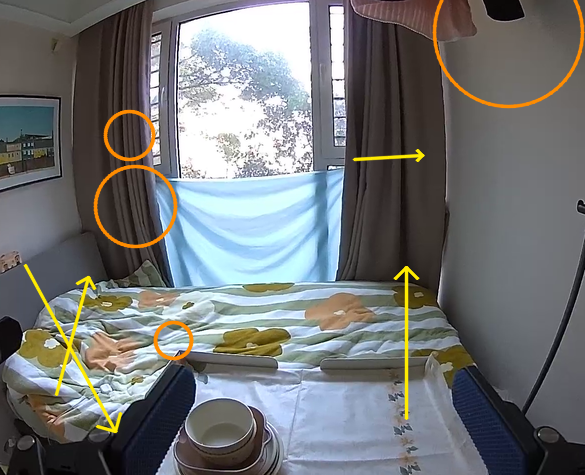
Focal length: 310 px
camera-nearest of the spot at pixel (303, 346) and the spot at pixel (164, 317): spot at pixel (303, 346)
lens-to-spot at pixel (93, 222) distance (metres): 1.7
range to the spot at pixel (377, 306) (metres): 1.3
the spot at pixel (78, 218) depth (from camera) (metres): 1.6
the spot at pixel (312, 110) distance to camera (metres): 1.7
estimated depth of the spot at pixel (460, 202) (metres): 1.3
